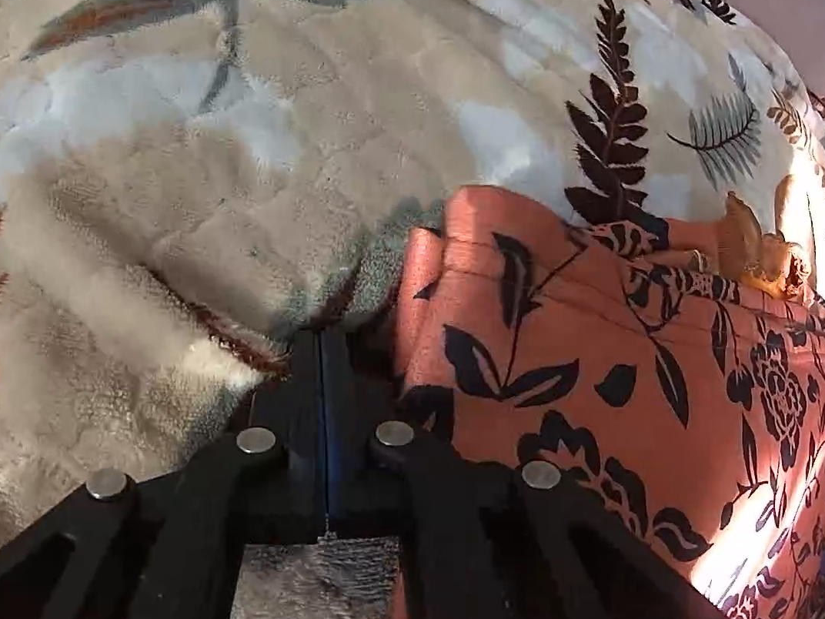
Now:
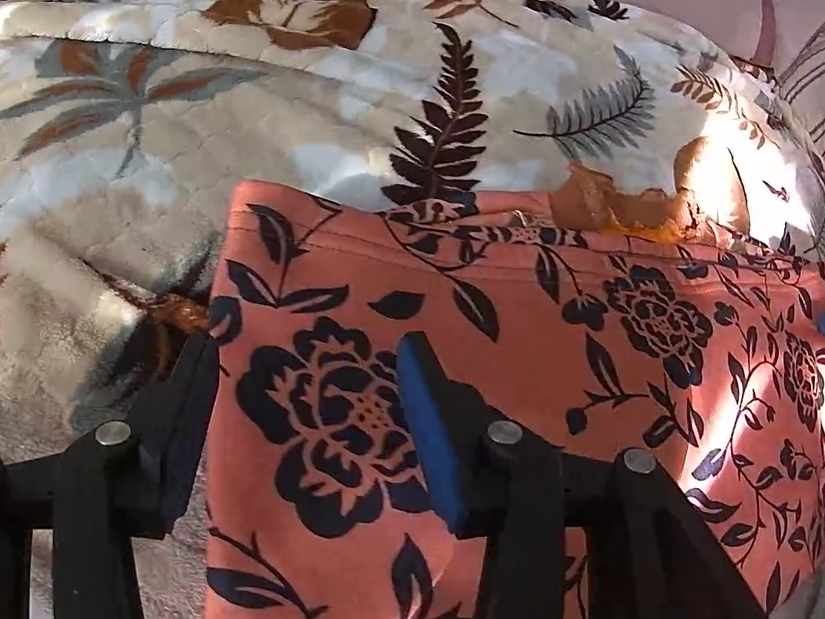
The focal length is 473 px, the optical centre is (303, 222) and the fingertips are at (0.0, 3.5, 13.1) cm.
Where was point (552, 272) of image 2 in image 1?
[723, 335]
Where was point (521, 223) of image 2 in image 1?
[698, 267]
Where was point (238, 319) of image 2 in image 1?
[448, 421]
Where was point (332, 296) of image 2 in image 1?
[561, 377]
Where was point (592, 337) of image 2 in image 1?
[745, 418]
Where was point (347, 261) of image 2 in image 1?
[575, 320]
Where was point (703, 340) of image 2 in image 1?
[801, 419]
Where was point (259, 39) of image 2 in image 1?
out of view
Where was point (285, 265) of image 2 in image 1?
[516, 330]
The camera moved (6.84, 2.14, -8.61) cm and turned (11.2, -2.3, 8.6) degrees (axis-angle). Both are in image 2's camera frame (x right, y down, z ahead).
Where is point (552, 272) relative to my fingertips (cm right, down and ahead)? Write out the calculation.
Same point in image 1: (723, 335)
Lens distortion: too large to triangulate
Depth ≈ 20.6 cm
Right of the camera ≈ 12.1 cm
Down from the camera ≈ 2.4 cm
From the fingertips = (right, down, depth) - fingertips = (12.1, 2.4, 20.6) - (0.0, 3.5, 13.1) = (12.1, -1.1, 7.5) cm
Would closing now pinch that exact spot? no
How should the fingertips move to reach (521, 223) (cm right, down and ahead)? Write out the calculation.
Same point in image 1: (698, 267)
Lens distortion: too large to triangulate
Depth ≈ 22.7 cm
Right of the camera ≈ 11.3 cm
Down from the camera ≈ 0.0 cm
From the fingertips = (right, down, depth) - fingertips = (11.3, 0.0, 22.7) - (0.0, 3.5, 13.1) = (11.3, -3.5, 9.6) cm
Would closing now pinch that exact spot? no
